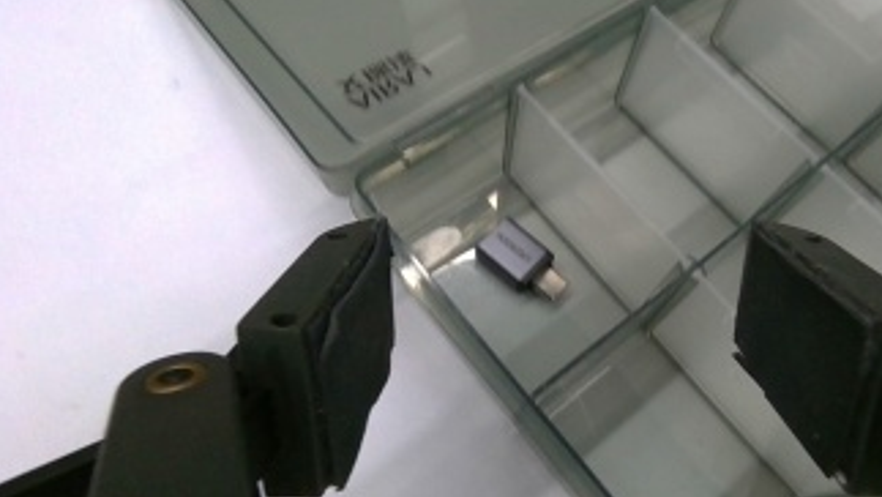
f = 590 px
* **the small USB adapter @ (514,255) estimated length (centimetres):** 2.6
